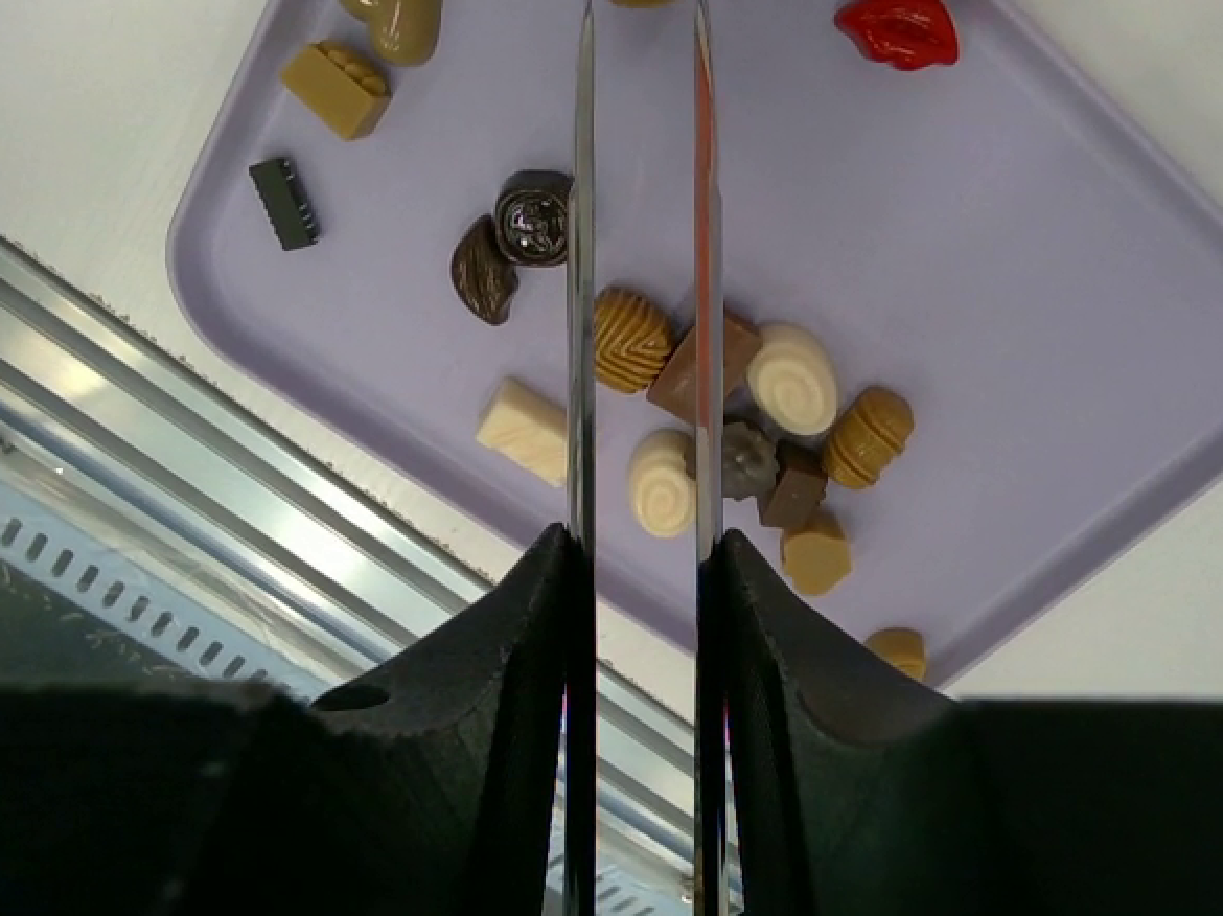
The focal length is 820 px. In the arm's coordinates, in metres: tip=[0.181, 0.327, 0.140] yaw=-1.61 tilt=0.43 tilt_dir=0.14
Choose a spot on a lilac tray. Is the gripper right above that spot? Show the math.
Lilac tray: pixel (1077, 214)
Spot straight below the gripper: (682, 344)
Offset right in the image ≈ 0.114 m
Offset up in the image ≈ 0.039 m
Image right, in the arm's axes = (cos(yaw), sin(yaw)) = (cos(-1.61), sin(-1.61)) = (-0.039, -0.999)
Image up, in the arm's axes = (-sin(yaw), cos(yaw)) = (0.999, -0.039)
Move = offset right × image right + offset up × image up = 0.114 × (-0.039, -0.999) + 0.039 × (0.999, -0.039) = (0.035, -0.115) m
New position = tip + move = (0.181, 0.327) + (0.035, -0.115) = (0.216, 0.212) m
Distance to move = √(0.035² + (-0.115)²) = 0.120 m
Lined up (within 0.02 m)? 0.120 ≥ 0.02, so no
